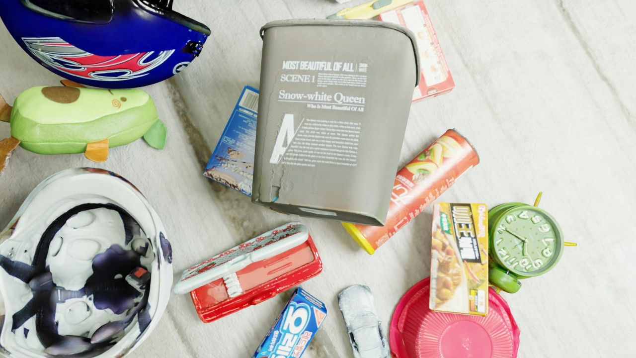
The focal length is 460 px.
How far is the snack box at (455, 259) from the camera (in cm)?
63.4
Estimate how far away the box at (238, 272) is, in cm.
65.2
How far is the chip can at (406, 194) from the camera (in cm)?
67.5
